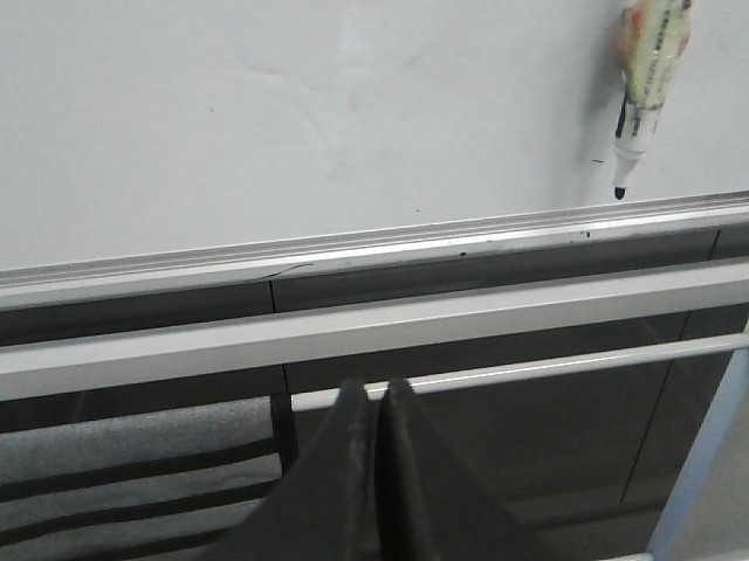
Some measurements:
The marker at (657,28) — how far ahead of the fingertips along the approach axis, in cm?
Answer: The marker at (657,28) is 13.2 centimeters ahead.
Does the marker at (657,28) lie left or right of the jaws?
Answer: Going by the photo, right.
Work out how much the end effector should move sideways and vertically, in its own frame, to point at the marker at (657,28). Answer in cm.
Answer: You'd move 10.6 centimeters to the right and 7.6 centimeters up.
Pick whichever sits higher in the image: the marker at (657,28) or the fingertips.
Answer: In the image, the marker at (657,28) appears higher than the fingertips.
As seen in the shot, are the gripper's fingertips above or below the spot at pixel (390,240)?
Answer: In the shot, the gripper's fingertips are below the spot at pixel (390,240).
